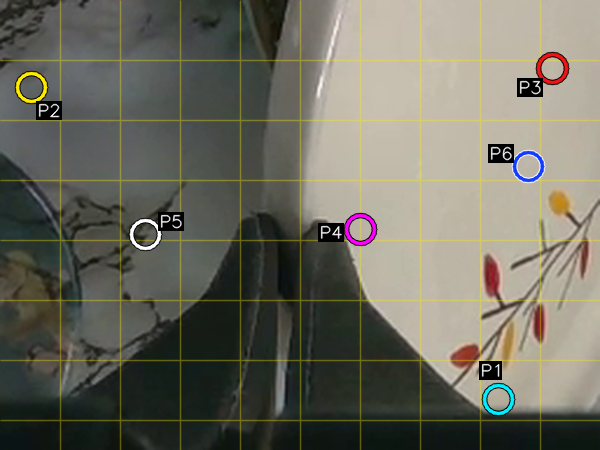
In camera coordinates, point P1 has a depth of 24.3 centimeters.
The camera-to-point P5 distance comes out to 20.4 centimeters.
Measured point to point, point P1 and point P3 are 8.7 centimeters apart.
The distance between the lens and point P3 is 22.4 centimeters.
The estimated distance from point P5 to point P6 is 9.5 centimeters.
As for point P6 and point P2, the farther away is point P6.
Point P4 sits 17.4 centimeters from the camera.
